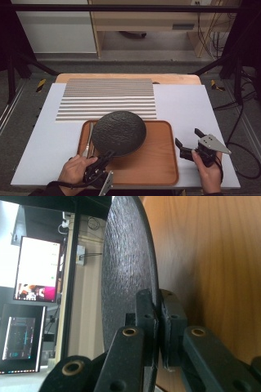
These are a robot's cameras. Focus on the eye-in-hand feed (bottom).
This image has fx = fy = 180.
Of the surface at <163, 232> and the surface at <248, 215>, the lower depth value goes to the surface at <248, 215>.
Of the surface at <221, 306> and the surface at <127, 331>, the lower depth value goes to the surface at <127, 331>.
Of the surface at <206, 311> and the surface at <92, 355>, the lower depth value goes to the surface at <206, 311>.
